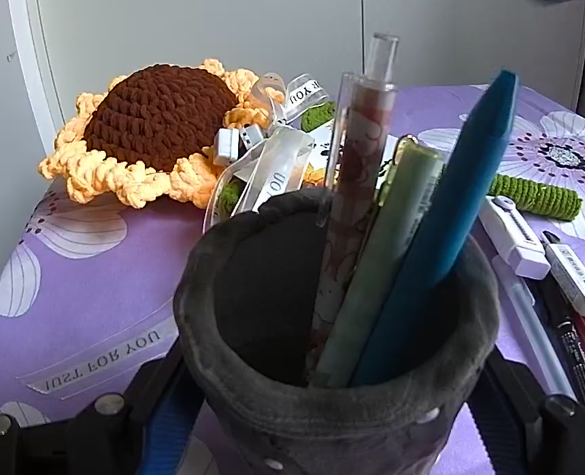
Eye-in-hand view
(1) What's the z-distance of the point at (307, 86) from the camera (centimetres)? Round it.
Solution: 32
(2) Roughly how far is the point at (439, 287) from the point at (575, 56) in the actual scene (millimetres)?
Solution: 920
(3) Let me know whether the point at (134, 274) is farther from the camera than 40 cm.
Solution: No
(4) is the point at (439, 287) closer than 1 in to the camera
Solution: No
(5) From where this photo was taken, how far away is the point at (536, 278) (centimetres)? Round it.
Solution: 19
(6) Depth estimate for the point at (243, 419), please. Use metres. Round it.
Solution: 0.06
